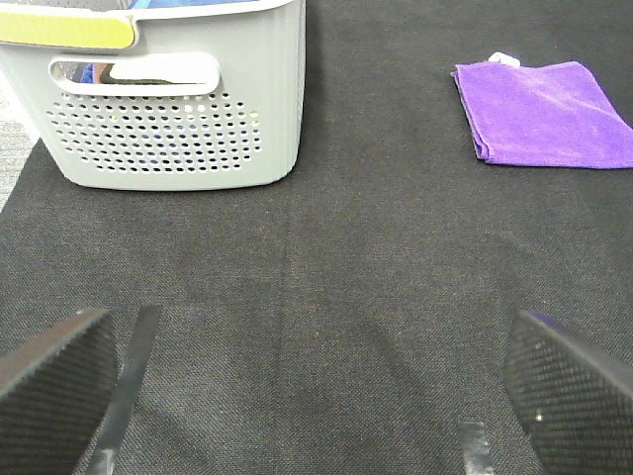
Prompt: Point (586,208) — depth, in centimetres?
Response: Roughly 46.9 cm from the viewpoint.

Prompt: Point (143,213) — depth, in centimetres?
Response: Roughly 46.4 cm from the viewpoint.

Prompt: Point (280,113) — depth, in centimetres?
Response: Roughly 41.6 cm from the viewpoint.

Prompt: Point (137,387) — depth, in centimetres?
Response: Roughly 35.3 cm from the viewpoint.

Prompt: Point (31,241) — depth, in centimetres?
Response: Roughly 44.2 cm from the viewpoint.

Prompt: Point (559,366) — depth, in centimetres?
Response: Roughly 9.8 cm from the viewpoint.

